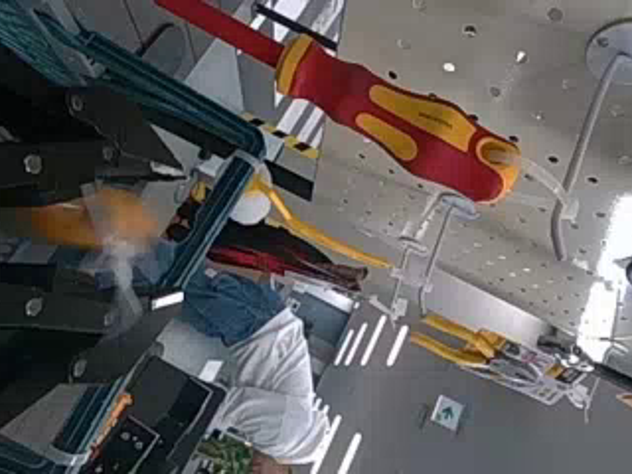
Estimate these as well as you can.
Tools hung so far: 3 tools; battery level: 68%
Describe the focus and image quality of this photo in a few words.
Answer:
Slightly soft and grainy, blurred at left
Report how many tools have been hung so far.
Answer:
So far, 3 tools have been hung.
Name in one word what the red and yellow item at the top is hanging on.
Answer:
Hook
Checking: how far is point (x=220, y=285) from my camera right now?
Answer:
That's 1740 millimetres.
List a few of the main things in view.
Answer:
Screwdriver, pegboard, person, green and white sign
